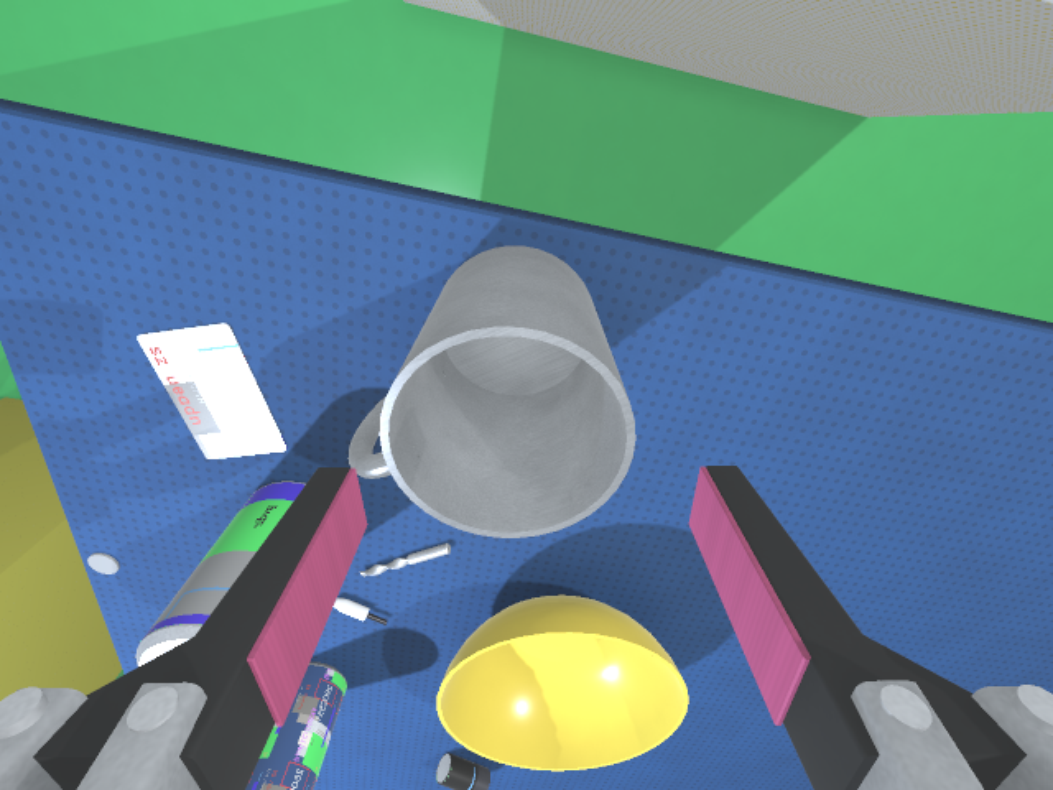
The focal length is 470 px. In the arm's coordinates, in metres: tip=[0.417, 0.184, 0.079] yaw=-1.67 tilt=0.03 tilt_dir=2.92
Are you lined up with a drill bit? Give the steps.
Drill bit: pixel (410, 560)
Where the gripper would land: (528, 278)
Error right in the image ≈ -0.083 m
Error up in the image ≈ -0.201 m
Image right, in the arm's axes = (cos(yaw), sin(yaw)) = (cos(-1.67), sin(-1.67)) = (-0.099, -0.995)
Image up, in the arm's axes = (-sin(yaw), cos(yaw)) = (0.995, -0.099)
Move = error right × image right + error up × image up = -0.083 × (-0.099, -0.995) + (-0.201) × (0.995, -0.099) = (-0.192, 0.102) m
Target = tip + move = (0.417, 0.184) + (-0.192, 0.102) = (0.225, 0.286) m
Length of the move = √((-0.192)² + 0.102²) = 0.217 m
Lined up (within 0.02 m)? 0.217 ≥ 0.02, so no
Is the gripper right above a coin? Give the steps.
Coin: pixel (102, 563)
Where the gripper would land: (528, 278)
Error right in the image ≈ -0.312 m
Error up in the image ≈ -0.211 m
Image right, in the arm's axes = (cos(yaw), sin(yaw)) = (cos(-1.67), sin(-1.67)) = (-0.099, -0.995)
Image up, in the arm's axes = (-sin(yaw), cos(yaw)) = (0.995, -0.099)
Move = error right × image right + error up × image up = -0.312 × (-0.099, -0.995) + (-0.211) × (0.995, -0.099) = (-0.179, 0.331) m
Target = tip + move = (0.417, 0.184) + (-0.179, 0.331) = (0.238, 0.515) m
Length of the move = √((-0.179)² + 0.331²) = 0.376 m
Lined up (within 0.02 m)? 0.376 ≥ 0.02, so no
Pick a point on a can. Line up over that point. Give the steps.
Can: pixel (301, 733)
Where the gripper would land: (528, 278)
Error right in the image ≈ -0.173 m
Error up in the image ≈ -0.335 m
Image right, in the arm's axes = (cos(yaw), sin(yaw)) = (cos(-1.67), sin(-1.67)) = (-0.099, -0.995)
Image up, in the arm's axes = (-sin(yaw), cos(yaw)) = (0.995, -0.099)
Move = error right × image right + error up × image up = -0.173 × (-0.099, -0.995) + (-0.335) × (0.995, -0.099) = (-0.316, 0.205) m
Target = tip + move = (0.417, 0.184) + (-0.316, 0.205) = (0.101, 0.389) m
Length of the move = √((-0.316)² + 0.205²) = 0.377 m
Already lined up (within 0.02 m)? 0.377 ≥ 0.02, so no
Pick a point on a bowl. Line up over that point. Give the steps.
Bowl: pixel (561, 687)
Where the gripper would land: (528, 278)
Error right in the image ≈ 0.029 m
Error up in the image ≈ -0.347 m
Image right, in the arm's axes = (cos(yaw), sin(yaw)) = (cos(-1.67), sin(-1.67)) = (-0.099, -0.995)
Image up, in the arm's axes = (-sin(yaw), cos(yaw)) = (0.995, -0.099)
Move = error right × image right + error up × image up = 0.029 × (-0.099, -0.995) + (-0.347) × (0.995, -0.099) = (-0.348, 0.005) m
Target = tip + move = (0.417, 0.184) + (-0.348, 0.005) = (0.069, 0.189) m
Length of the move = √((-0.348)² + 0.005²) = 0.348 m
Already lined up (within 0.02 m)? 0.348 ≥ 0.02, so no
